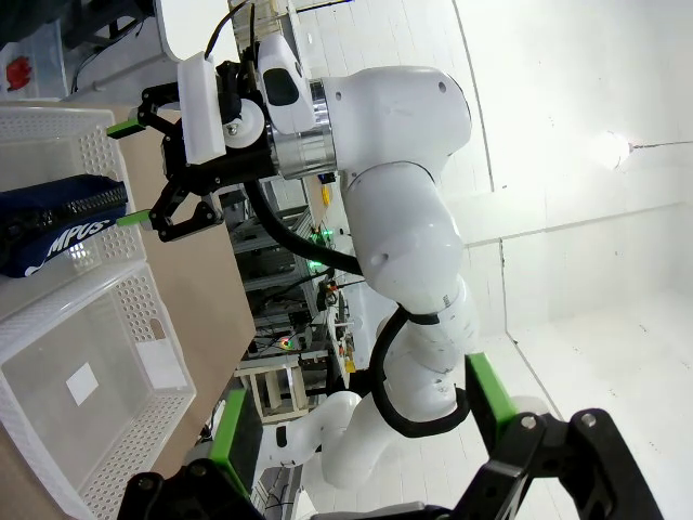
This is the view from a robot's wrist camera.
the spot at pixel (112, 427) observed depth	43.3 cm.
the spot at pixel (99, 460) observed depth	38.2 cm.
the spot at pixel (592, 143) observed depth	306.3 cm.
the spot at pixel (91, 164) observed depth	43.2 cm.
the spot at pixel (637, 245) observed depth	334.3 cm.
the spot at pixel (116, 189) observed depth	41.5 cm.
range the spot at pixel (91, 164) to the spot at pixel (112, 427)	34.9 cm.
the spot at pixel (662, 298) range from camera	335.0 cm.
